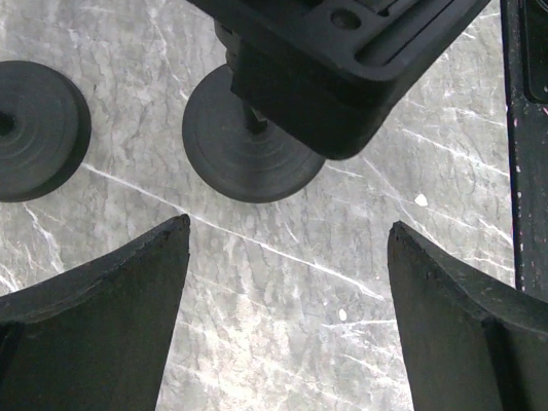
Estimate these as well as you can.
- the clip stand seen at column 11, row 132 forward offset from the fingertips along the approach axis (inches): 5.8
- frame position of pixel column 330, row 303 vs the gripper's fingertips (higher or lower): lower
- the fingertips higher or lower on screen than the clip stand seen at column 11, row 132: lower
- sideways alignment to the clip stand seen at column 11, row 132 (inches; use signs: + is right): -8.4
